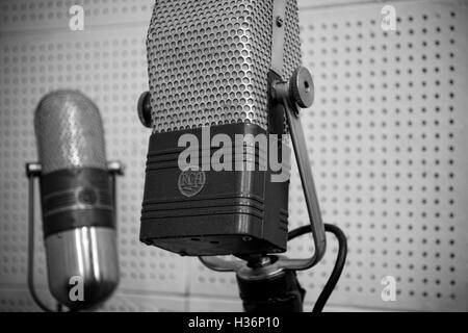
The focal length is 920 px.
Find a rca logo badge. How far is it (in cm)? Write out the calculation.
Position in the image: (191, 181)
Edges: (183, 194), (199, 169)
Span in the image = sqrt((199 - 183)**2 + (194 - 169)**2) = 30 px
Physical span ~ 2.8 cm
Depth = focal length * physical span / span in the image = 920 * 2.8 / 30 = 85.9 cm
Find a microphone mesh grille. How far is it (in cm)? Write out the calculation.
Position in the image: (69, 132)
Edges: (56, 91), (80, 167)
Span in the image = sqrt((80 - 56)**2 + (167 - 91)**2) = 80 px
Physical span ~ 9.6 cm
Depth = focal length * physical span / span in the image = 920 * 9.6 / 80 = 110.4 cm
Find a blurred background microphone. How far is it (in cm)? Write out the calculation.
Position in the image: (75, 201)
Edges: (65, 91), (83, 307)
Span in the image = sqrt((83 - 65)**2 + (307 - 91)**2) = 217 px
Physical span ~ 26.0 cm
Depth = focal length * physical span / span in the image = 920 * 26.0 / 217 = 110.2 cm
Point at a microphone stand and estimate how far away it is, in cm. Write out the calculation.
Position in the image: (36, 174)
Edges: (29, 292), (110, 161)
Span in the image = sqrt((110 - 29)**2 + (292 - 161)**2) = 154 px
Physical span ~ 18.7 cm
Depth = focal length * physical span / span in the image = 920 * 18.7 / 154 = 111.7 cm
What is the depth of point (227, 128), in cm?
85.8
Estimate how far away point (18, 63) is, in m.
1.395
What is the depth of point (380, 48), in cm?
122.0
